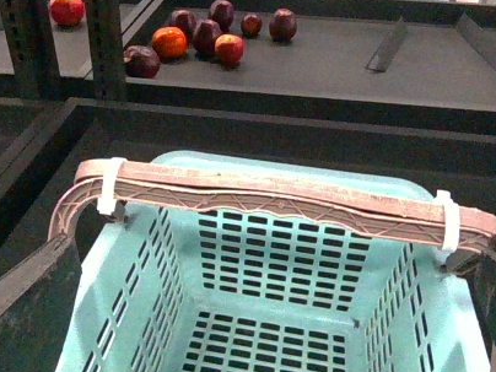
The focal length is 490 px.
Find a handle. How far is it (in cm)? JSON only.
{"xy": [368, 214], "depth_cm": 28.0}
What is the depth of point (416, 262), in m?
0.437
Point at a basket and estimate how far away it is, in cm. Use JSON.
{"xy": [224, 321], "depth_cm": 57.4}
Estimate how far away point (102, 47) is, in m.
0.843
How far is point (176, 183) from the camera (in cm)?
30.5
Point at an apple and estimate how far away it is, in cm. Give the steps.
Pixel: (228, 47)
Opposite edges: (229, 34), (229, 66)
Size in the image = 66 − 34 = 32 px
True size ≈ 7.8 cm
Distance = focal length × true size / size in the image = 490 × 7.8 / 32 = 119.4 cm
